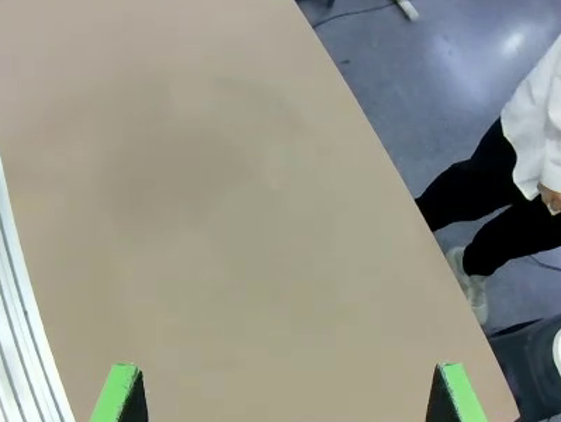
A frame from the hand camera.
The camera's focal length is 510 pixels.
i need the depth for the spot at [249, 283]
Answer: The camera is 70.1 centimeters from the spot at [249, 283].
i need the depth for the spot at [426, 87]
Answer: The camera is 219.8 centimeters from the spot at [426, 87].
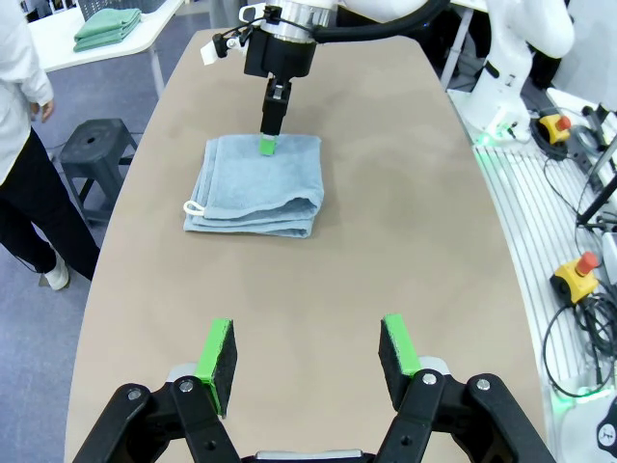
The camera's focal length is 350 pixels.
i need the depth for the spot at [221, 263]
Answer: The camera is 43.6 centimeters from the spot at [221, 263].
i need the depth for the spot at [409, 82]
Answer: The camera is 68.9 centimeters from the spot at [409, 82].
